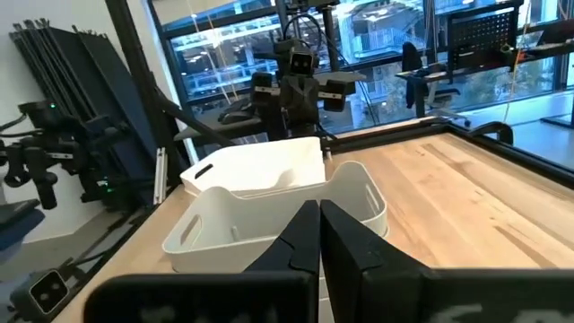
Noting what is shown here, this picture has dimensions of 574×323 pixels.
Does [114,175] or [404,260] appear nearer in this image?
[404,260]

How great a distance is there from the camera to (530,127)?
117.63 inches

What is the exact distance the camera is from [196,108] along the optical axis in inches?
150.49

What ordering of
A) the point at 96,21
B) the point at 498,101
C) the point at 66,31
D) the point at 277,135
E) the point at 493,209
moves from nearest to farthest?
the point at 493,209 < the point at 277,135 < the point at 66,31 < the point at 96,21 < the point at 498,101

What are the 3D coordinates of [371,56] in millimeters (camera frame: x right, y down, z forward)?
(932, -1249, 3431)

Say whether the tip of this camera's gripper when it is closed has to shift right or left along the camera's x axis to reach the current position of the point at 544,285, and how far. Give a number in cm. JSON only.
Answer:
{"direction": "right", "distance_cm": 2.0}

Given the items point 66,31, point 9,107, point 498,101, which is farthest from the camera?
point 498,101

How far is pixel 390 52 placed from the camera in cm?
338.5

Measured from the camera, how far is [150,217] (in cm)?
61.8

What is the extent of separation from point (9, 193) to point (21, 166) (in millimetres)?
2313

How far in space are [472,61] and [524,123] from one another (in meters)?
1.49

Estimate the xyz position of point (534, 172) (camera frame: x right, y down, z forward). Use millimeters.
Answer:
(398, 18, 474)

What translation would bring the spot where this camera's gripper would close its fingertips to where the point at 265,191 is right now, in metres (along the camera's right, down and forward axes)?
(-0.045, 0.020, 0.269)

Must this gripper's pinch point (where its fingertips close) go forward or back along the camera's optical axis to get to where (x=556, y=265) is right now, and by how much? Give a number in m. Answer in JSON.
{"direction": "forward", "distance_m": 0.192}

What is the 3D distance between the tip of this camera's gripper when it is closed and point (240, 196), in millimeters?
291

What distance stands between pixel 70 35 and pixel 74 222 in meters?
1.76

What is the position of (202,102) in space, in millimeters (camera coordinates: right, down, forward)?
(-1184, -772, 3797)

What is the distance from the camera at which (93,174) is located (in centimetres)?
81.0

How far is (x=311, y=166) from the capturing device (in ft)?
1.52

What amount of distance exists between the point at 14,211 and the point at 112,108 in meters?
1.40

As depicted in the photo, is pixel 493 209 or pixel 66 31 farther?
pixel 66 31

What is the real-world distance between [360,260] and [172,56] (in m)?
4.11

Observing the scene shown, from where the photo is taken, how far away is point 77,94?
100.80 inches

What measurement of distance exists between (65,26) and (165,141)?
2.88 m

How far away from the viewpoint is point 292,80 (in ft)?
1.84

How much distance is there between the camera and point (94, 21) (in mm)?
2970

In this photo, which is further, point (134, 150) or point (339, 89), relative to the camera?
point (134, 150)
